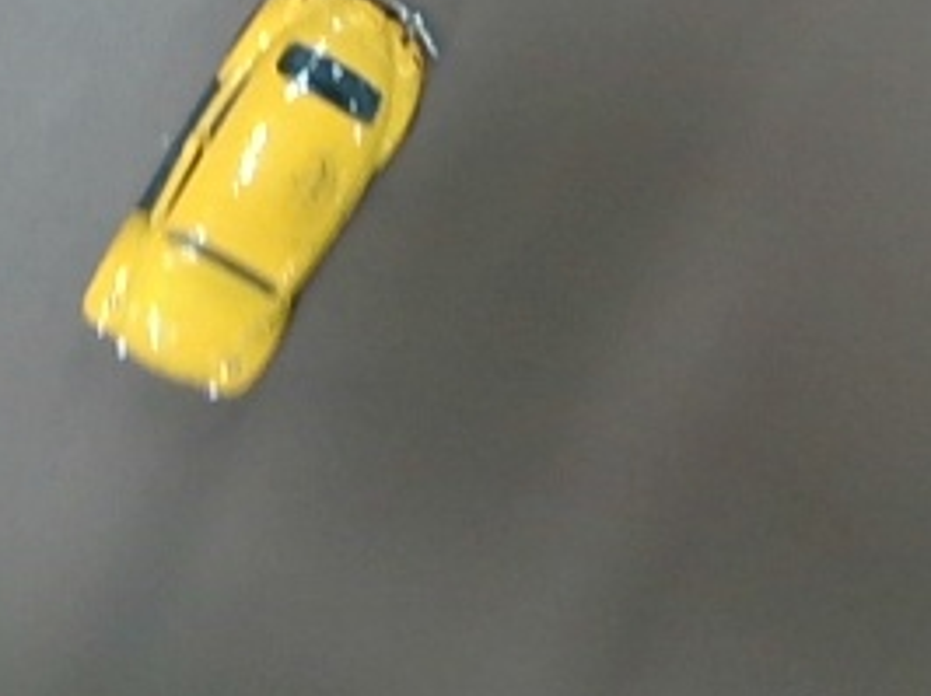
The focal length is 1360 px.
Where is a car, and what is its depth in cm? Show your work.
Location: (260, 187)
Endpoints: (191, 136), (340, 227)
Size in the image = sqrt((340 - 191)**2 + (227 - 136)**2) = 175 px
True size ~ 4.2 cm
Distance = focal length * true size / size in the image = 1360 * 4.2 / 175 = 32.6 cm
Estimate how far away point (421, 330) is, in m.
0.364
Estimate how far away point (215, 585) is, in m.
0.369
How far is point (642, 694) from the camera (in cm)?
39.5
